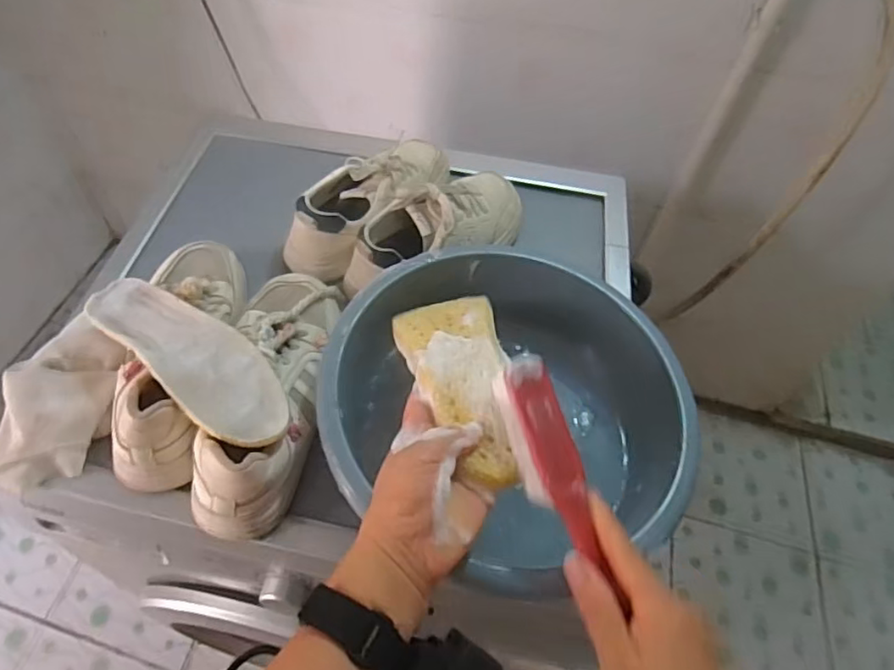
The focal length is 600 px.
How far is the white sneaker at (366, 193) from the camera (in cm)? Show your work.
Edges: (287, 268), (423, 141)
Actual size across the view: about 21.7 cm
Size in pixels = sqrt((423 - 287)^2 + (268 - 141)^2) = 186 px
Distance from the camera = focal length * actual size / size in pixels = 600 * 21.7 / 186 = 70.0 cm
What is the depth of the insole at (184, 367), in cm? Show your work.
Edges: (117, 280), (281, 439)
Actual size across the view: about 20.0 cm
Size in pixels = sqrt((281 - 117)^2 + (439 - 280)^2) = 228 px
Distance from the camera = focal length * actual size / size in pixels = 600 * 20.0 / 228 = 52.6 cm
